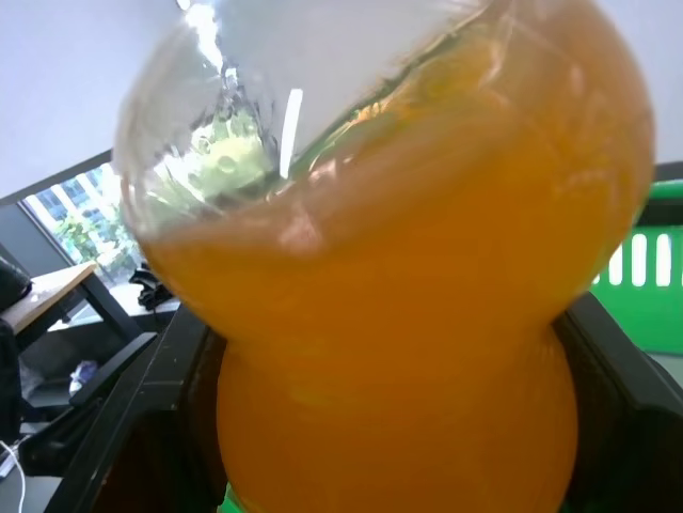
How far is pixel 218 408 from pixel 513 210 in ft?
0.177

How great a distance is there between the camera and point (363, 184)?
0.079m

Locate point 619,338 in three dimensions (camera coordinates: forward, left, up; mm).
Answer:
(69, -46, -13)

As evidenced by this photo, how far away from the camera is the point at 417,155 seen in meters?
0.072

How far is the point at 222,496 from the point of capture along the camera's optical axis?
0.068 metres

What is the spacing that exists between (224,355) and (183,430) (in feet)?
0.043

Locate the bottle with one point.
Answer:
(395, 268)

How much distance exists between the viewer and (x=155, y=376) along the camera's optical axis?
6.4 cm

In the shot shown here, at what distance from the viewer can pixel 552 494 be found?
0.068 meters

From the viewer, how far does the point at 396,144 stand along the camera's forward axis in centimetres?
7.6

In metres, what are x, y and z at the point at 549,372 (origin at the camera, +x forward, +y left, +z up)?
(0.063, -0.031, -0.017)

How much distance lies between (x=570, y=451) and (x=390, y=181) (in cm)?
5.2

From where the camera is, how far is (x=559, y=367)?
6.5 cm

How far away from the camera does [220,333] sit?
0.224 feet
